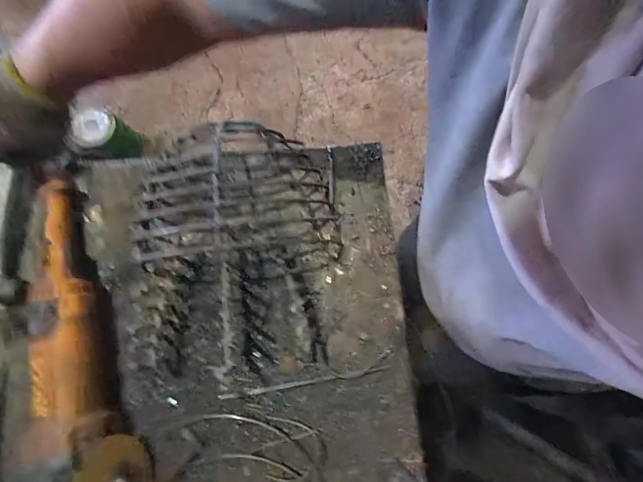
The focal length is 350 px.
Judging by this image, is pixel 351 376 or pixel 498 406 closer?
pixel 351 376

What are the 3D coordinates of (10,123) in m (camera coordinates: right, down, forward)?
(-0.337, -0.128, 0.380)

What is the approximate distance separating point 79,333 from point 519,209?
442 mm

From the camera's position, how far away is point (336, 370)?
41.7 cm

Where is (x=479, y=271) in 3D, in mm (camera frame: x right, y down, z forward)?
(145, 28, 321)

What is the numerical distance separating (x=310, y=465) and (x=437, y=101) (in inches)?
15.54

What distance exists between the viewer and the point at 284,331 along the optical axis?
42.8 cm

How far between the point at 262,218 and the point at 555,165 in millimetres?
318

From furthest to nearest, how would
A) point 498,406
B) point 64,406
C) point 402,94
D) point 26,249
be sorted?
point 402,94
point 498,406
point 26,249
point 64,406

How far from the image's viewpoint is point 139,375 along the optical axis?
1.380 ft

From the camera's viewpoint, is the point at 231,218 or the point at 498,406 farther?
the point at 498,406

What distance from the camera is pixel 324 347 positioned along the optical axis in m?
0.421

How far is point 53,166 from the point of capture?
1.540 ft

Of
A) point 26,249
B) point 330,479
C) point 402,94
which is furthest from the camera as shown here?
point 402,94

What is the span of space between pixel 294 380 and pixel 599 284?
317 mm

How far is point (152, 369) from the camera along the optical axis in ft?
1.375

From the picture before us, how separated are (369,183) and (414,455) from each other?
33.1 centimetres

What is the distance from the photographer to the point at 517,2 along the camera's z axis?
0.162 meters

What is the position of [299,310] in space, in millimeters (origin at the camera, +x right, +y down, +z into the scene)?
(-27, 86, 433)

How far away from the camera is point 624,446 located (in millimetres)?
855

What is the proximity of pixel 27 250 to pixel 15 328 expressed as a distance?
0.324ft

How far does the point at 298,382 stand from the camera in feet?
1.357
